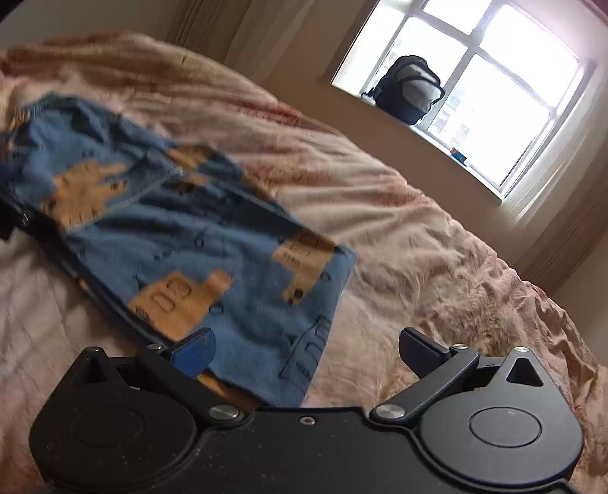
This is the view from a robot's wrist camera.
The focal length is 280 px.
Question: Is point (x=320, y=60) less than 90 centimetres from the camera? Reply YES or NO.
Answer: NO

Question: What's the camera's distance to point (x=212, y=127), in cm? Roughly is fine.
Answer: roughly 34 centimetres

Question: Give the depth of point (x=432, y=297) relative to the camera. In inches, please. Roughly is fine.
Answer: roughly 12 inches

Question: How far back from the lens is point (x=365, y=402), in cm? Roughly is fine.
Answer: roughly 18 centimetres

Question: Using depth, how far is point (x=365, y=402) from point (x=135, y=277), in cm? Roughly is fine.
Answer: roughly 18 centimetres

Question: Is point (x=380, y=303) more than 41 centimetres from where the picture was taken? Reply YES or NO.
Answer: NO

